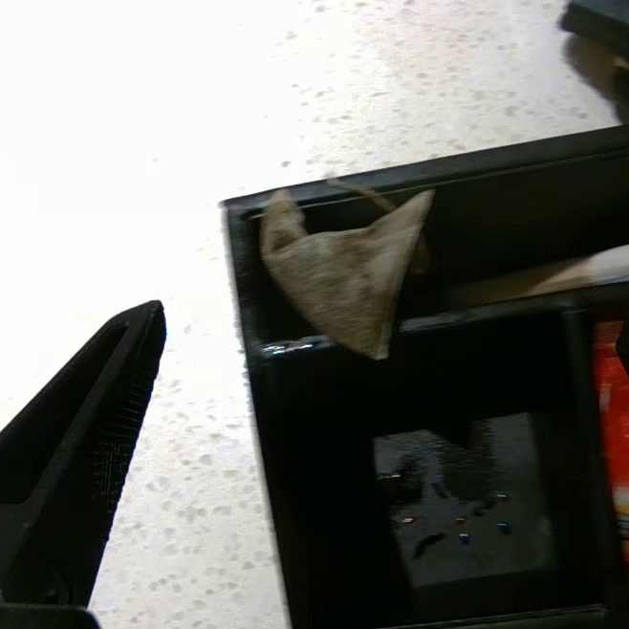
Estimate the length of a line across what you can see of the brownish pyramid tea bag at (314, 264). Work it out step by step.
Actual size: about 3.4 cm
Edge pixels: (262, 259), (406, 275)
Apparent size = sqrt((406 - 262)^2 + (275 - 259)^2) = 145 px
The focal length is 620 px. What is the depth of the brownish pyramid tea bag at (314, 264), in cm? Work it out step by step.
Distance from the camera = focal length * actual size / apparent size = 620 * 3.4 / 145 = 14.5 cm
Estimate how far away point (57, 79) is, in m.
0.28
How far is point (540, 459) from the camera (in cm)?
20.6
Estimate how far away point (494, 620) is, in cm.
15.2
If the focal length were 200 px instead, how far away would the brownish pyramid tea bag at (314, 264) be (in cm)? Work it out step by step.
Distance from the camera = focal length * actual size / apparent size = 200 * 3.4 / 145 = 4.7 cm
